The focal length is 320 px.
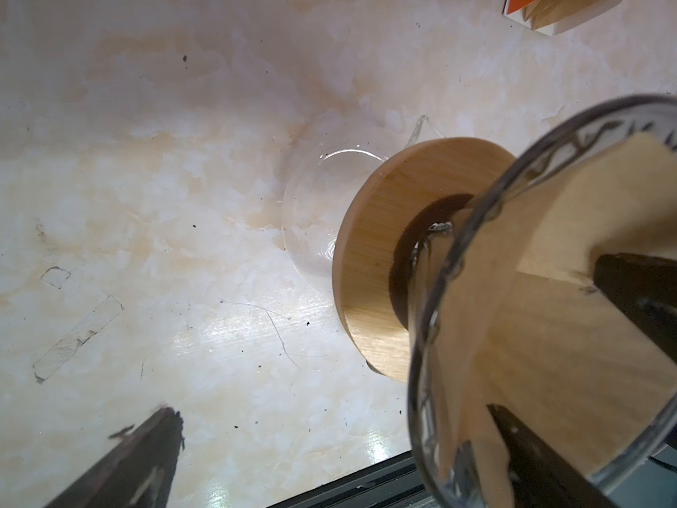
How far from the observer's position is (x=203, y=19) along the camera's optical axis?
184 mm

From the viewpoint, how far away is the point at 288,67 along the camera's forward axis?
0.20 metres

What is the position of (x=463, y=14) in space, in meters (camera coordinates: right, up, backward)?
(0.093, 0.167, -0.236)

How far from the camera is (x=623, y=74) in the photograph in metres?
0.30

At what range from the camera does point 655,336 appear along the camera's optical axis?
0.10 meters

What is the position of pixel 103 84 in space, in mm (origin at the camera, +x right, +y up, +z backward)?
(-135, 91, -175)

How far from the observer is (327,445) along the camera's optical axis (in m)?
0.29

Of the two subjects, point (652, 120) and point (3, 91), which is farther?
point (3, 91)

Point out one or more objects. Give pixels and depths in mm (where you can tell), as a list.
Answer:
- filter [559, 321]
- wooden collar [380, 251]: 122 mm

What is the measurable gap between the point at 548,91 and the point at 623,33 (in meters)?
0.09

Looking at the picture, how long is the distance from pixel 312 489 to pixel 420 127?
31.3cm

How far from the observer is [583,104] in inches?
11.56

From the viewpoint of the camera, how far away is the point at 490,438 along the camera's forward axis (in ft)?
0.30

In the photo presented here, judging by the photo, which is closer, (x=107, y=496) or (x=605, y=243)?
(x=107, y=496)

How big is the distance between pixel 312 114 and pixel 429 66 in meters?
0.10

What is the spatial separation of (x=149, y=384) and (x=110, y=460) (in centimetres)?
18.3

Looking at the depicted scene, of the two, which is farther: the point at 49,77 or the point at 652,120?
the point at 49,77

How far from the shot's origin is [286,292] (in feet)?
0.80
